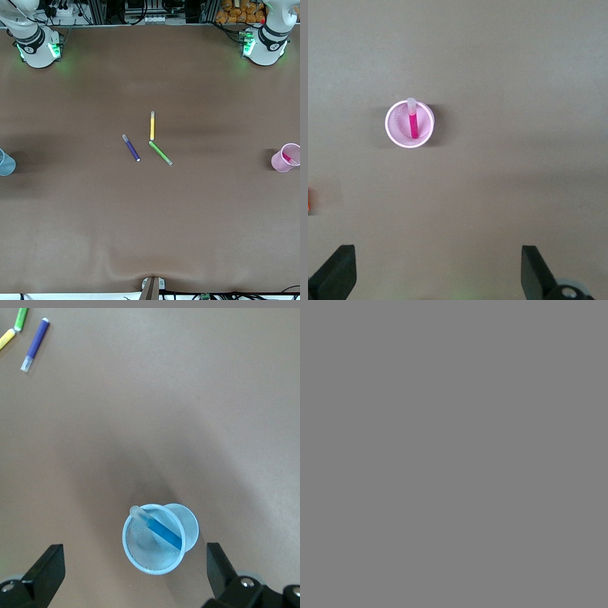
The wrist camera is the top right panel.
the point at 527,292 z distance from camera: 13.7 cm
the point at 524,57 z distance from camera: 60.7 cm
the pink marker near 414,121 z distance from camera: 55.8 cm
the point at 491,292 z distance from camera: 69.9 cm
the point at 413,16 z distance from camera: 58.7 cm
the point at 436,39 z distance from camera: 59.6 cm
